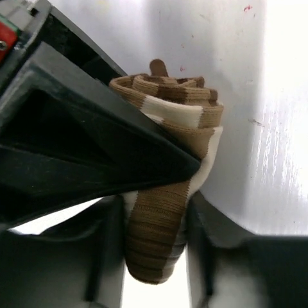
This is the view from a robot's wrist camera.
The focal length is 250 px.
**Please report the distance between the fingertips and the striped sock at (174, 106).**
63 mm.

